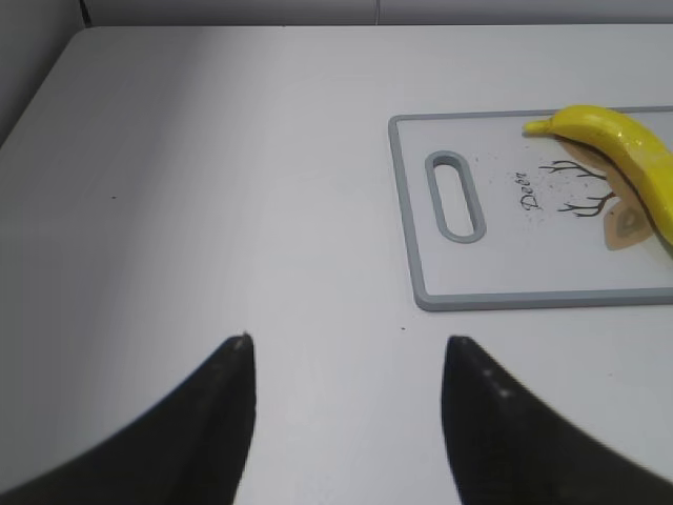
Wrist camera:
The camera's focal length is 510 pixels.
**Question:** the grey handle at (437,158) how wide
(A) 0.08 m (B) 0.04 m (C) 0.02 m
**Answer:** B

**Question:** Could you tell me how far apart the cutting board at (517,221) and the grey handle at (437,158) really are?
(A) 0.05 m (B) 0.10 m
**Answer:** B

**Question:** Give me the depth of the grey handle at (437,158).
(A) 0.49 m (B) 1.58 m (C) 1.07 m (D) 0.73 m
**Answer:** A

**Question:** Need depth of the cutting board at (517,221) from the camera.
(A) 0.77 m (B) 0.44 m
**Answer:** B

